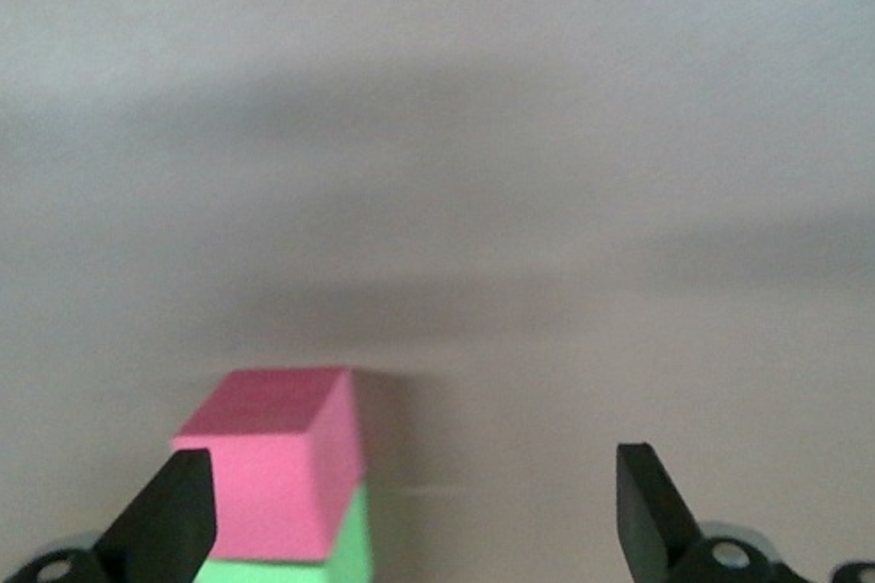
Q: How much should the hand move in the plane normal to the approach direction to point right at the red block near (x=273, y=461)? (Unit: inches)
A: 2.5 to the left / 2.2 down
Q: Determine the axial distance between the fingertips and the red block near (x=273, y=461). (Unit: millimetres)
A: 105
